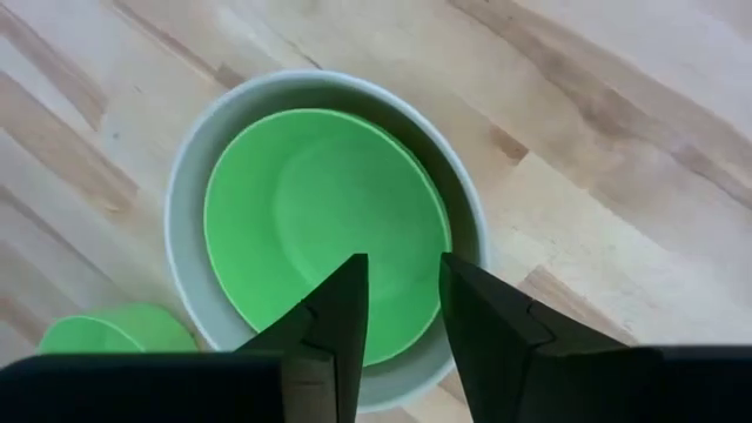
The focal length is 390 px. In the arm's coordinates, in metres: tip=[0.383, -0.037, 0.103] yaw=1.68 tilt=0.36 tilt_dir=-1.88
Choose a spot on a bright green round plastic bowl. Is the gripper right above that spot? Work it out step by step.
Bright green round plastic bowl: at (134, 328)
Where the gripper would land: (459, 202)
Offset right in the picture ≈ -0.200 m
Offset up in the picture ≈ -0.089 m
Picture right, in the arm's axes = (cos(yaw), sin(yaw)) = (cos(1.68), sin(1.68)) = (-0.109, 0.994)
Picture up, in the arm's axes = (-sin(yaw), cos(yaw)) = (-0.994, -0.109)
Move = offset right × picture right + offset up × picture up = -0.200 × (-0.109, 0.994) + (-0.089) × (-0.994, -0.109) = (0.110, -0.189) m
Goal = tip + move = (0.383, -0.037) + (0.110, -0.189) = (0.493, -0.226) m
Length of the move = √(0.110² + (-0.189)²) = 0.219 m
Lined up (within 0.02 m)? 0.219 ≥ 0.02, so no
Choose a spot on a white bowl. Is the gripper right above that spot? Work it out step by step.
White bowl: at (401, 377)
Where the gripper would land: (459, 202)
Offset right in the picture ≈ -0.013 m
Offset up in the picture ≈ -0.066 m
Picture right, in the arm's axes = (cos(yaw), sin(yaw)) = (cos(1.68), sin(1.68)) = (-0.109, 0.994)
Picture up, in the arm's axes = (-sin(yaw), cos(yaw)) = (-0.994, -0.109)
Move = offset right × picture right + offset up × picture up = -0.013 × (-0.109, 0.994) + (-0.066) × (-0.994, -0.109) = (0.067, -0.006) m
Goal = tip + move = (0.383, -0.037) + (0.067, -0.006) = (0.450, -0.043) m
Length of the move = √(0.067² + (-0.006)²) = 0.067 m
Lined up (within 0.02 m)? 0.067 ≥ 0.02, so no
